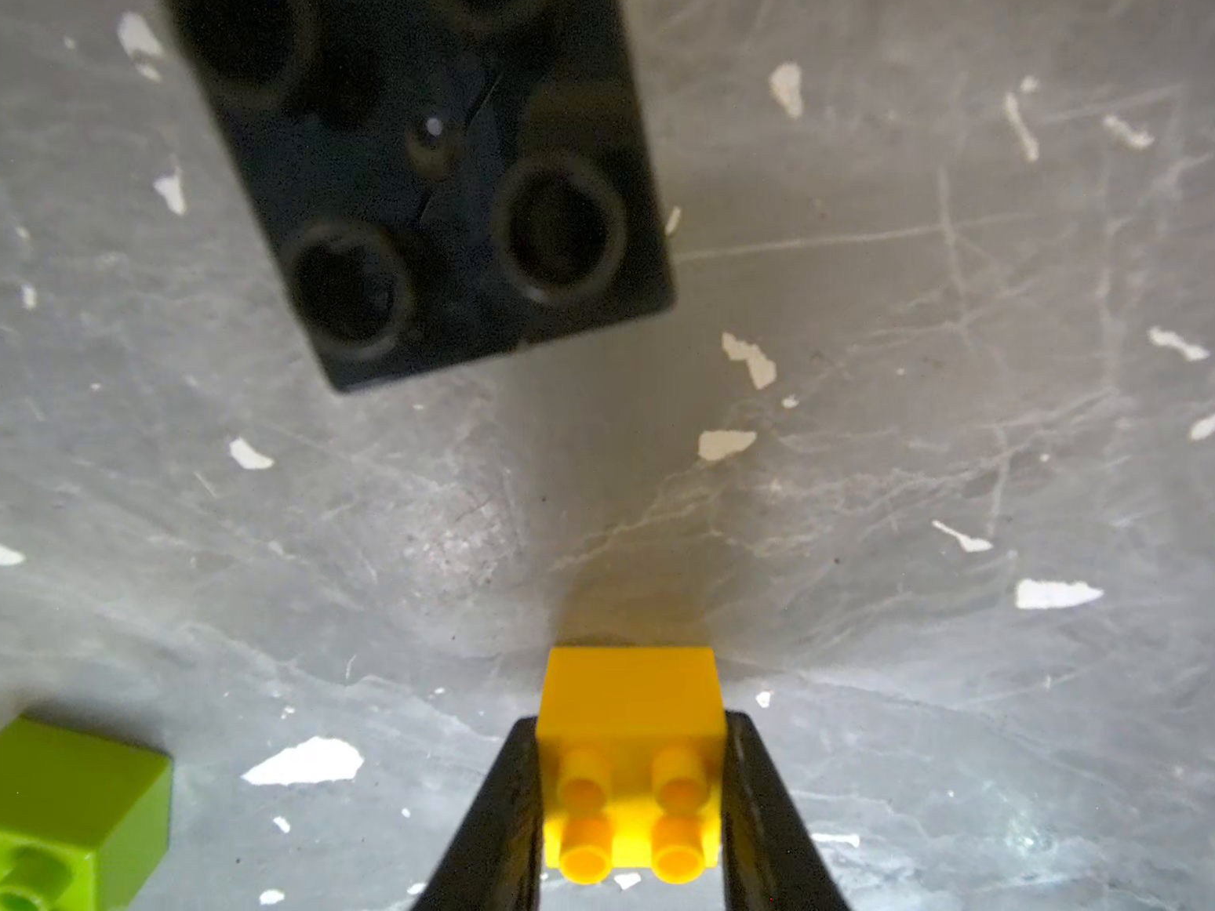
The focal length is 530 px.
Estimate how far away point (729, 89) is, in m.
0.072
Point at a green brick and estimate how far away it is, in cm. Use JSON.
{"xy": [38, 830], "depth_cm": 9.7}
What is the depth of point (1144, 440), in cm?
9.0
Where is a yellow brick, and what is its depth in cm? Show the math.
Position in the image: (634, 713)
Edges: (541, 765), (721, 765)
Size in the image = 721 − 541 = 180 px
Real size ≈ 2.8 cm
Distance from the camera = focal length × real size ÷ size in the image = 530 × 2.8 ÷ 180 = 8.2 cm
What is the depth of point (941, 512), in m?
0.095
